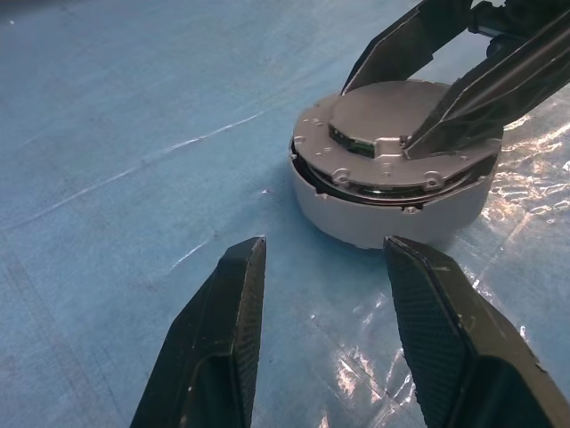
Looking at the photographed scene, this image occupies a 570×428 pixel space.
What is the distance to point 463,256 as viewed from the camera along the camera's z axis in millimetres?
168

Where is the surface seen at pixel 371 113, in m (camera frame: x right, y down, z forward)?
(0.037, -0.045, 0.152)

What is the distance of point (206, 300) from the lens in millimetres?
73

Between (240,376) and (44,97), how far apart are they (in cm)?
26.5

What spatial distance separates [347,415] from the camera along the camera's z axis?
127 mm

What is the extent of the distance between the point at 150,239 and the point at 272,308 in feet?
0.23

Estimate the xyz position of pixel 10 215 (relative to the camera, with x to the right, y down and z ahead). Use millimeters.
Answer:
(-144, -1, 180)

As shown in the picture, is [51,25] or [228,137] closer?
[228,137]

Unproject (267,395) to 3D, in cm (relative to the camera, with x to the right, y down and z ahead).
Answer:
(-0.7, 6.7, 13.0)

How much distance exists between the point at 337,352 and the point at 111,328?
93mm

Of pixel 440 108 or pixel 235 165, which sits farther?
pixel 235 165

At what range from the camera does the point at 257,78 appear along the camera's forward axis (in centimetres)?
26.1

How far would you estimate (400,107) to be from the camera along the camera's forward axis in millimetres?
150

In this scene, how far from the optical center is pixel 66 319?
14.6 cm

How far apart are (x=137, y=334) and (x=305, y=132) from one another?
4.46 inches

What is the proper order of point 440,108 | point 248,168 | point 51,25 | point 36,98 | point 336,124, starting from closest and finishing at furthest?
point 440,108 → point 336,124 → point 248,168 → point 36,98 → point 51,25

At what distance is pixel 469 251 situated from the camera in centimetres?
17.0

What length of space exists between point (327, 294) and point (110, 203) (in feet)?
0.40

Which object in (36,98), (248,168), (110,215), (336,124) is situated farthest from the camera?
(36,98)

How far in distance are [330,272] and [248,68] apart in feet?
0.60

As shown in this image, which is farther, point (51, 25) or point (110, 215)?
point (51, 25)

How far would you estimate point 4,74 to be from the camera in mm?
260

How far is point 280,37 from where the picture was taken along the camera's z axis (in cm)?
29.9
